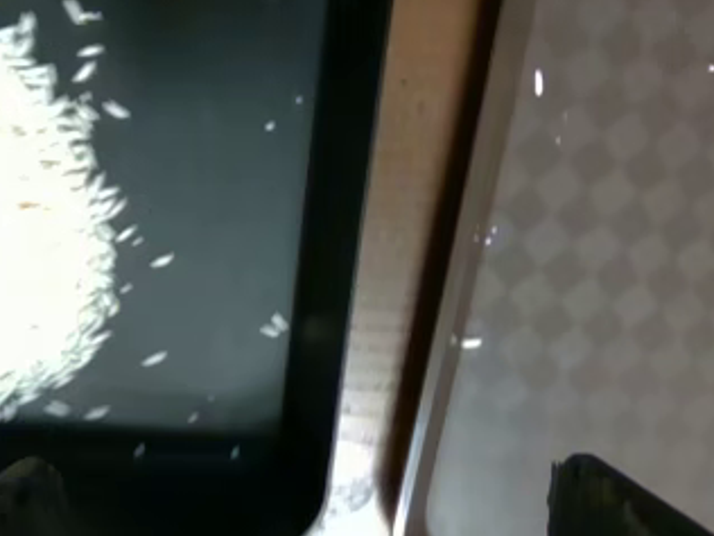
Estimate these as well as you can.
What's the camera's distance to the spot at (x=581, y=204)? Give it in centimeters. about 23.4 cm
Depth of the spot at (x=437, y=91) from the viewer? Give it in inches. about 8.5 in
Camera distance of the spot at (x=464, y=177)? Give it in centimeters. about 22.7 cm
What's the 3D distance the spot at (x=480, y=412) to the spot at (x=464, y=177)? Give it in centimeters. about 8.0 cm
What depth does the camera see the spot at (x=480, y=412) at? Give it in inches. about 9.9 in
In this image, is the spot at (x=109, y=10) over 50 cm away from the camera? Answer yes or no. no
